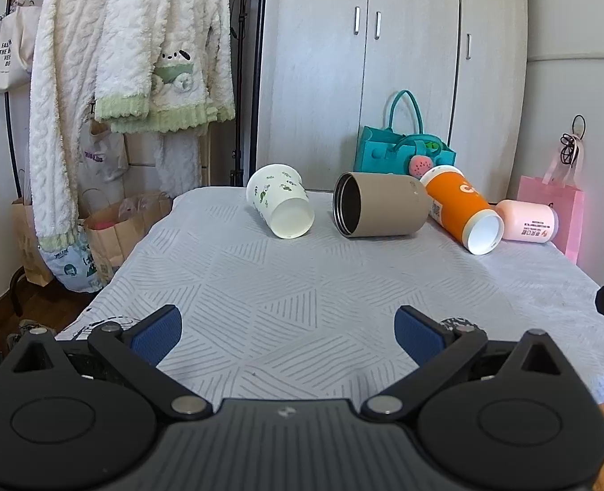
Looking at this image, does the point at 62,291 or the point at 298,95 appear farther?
the point at 62,291

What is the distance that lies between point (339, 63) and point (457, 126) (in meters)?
0.49

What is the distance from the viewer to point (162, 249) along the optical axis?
1.050 feet

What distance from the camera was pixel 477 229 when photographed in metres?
0.37

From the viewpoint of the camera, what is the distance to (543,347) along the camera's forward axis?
0.252ft

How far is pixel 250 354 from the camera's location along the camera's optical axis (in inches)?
8.37

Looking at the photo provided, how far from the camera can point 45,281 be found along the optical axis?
964 millimetres

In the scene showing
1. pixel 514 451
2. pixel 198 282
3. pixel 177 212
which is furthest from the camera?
pixel 177 212

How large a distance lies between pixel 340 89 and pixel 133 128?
0.66 m

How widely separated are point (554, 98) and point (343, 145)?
84.5 centimetres

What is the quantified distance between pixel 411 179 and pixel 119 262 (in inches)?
34.51

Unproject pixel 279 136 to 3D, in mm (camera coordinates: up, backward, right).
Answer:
(354, -1044, -71)

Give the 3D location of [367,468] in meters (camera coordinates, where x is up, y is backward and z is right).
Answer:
(-0.035, -0.043, 0.011)

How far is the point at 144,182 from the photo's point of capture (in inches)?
47.36

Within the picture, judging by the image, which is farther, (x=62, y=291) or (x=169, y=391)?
(x=62, y=291)

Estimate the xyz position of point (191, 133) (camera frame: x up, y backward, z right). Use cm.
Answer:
(35.9, -99.1, -35.4)

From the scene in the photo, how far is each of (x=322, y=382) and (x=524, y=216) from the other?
1.331ft

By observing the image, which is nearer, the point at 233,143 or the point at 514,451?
the point at 514,451

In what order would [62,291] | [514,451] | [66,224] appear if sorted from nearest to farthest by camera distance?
[514,451]
[66,224]
[62,291]

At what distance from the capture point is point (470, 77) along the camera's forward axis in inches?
38.66

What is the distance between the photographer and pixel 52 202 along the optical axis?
660 millimetres

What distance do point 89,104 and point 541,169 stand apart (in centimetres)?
150.4

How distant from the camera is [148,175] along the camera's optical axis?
1.19m
